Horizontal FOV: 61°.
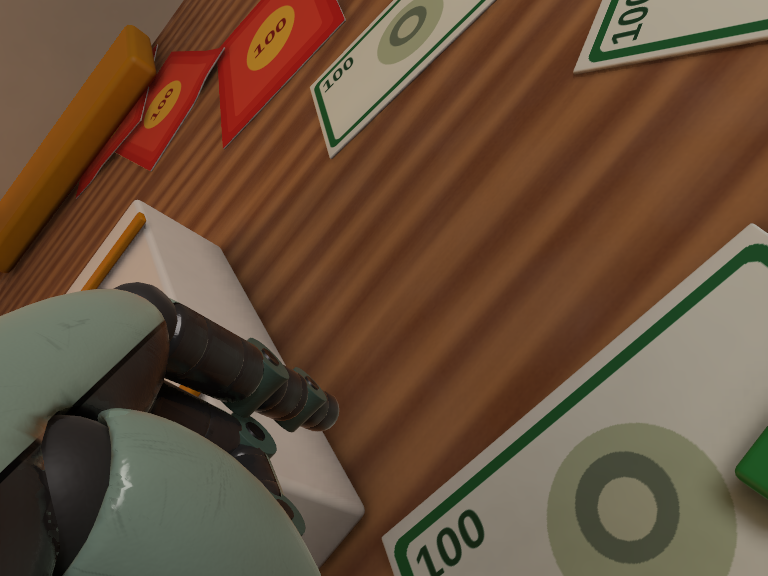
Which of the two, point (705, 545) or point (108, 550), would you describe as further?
point (705, 545)

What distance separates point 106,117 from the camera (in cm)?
104.4

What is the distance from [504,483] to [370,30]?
0.45 m

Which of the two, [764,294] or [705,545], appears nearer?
[705,545]

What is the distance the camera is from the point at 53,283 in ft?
3.06

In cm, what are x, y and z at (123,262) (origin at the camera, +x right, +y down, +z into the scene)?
(-19.6, -1.9, 49.5)

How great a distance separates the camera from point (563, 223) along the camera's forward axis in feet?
1.11

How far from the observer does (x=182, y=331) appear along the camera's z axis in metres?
0.12

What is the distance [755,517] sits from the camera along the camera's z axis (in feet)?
0.72

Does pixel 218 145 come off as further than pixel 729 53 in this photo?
Yes

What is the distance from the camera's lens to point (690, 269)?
27.8cm

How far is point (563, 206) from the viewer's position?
0.34 meters

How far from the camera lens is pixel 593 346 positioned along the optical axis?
0.961 feet

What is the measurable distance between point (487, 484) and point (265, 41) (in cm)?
64.0

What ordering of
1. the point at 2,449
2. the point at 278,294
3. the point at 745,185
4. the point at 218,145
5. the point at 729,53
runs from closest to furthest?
the point at 2,449 < the point at 745,185 < the point at 729,53 < the point at 278,294 < the point at 218,145

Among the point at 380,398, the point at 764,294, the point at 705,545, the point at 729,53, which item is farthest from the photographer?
the point at 380,398

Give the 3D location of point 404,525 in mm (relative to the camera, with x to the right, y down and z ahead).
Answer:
(10, 114, 315)

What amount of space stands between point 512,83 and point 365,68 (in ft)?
0.60

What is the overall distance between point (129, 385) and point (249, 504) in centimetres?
2.5

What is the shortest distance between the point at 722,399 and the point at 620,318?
5.9 centimetres

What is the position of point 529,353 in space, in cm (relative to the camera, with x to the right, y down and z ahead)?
(7.0, 3.1, 31.5)

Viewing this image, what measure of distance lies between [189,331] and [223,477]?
1.98 inches

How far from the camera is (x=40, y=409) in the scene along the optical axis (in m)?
0.07
